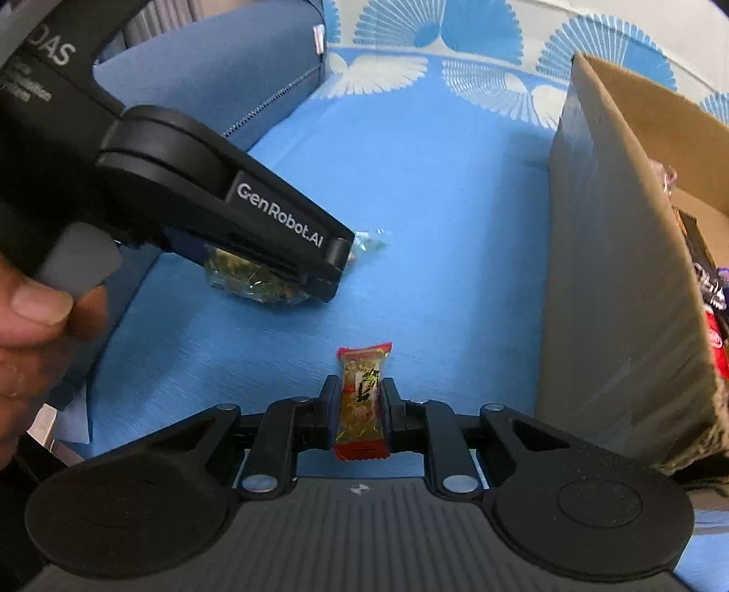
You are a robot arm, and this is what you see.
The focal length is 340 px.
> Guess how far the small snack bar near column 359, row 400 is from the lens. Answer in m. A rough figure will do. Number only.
0.13
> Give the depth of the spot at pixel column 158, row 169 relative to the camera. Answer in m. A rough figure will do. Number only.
0.06
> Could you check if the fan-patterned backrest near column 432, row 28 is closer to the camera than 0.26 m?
No.
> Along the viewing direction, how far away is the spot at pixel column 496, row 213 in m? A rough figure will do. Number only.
0.26
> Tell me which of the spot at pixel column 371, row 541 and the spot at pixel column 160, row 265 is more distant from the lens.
spot at pixel column 160, row 265
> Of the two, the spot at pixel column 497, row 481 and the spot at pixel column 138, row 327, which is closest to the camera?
spot at pixel column 497, row 481
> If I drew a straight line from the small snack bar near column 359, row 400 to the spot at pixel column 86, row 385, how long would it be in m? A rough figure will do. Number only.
0.22
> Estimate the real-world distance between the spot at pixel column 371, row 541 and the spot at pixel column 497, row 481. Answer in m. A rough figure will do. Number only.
0.04
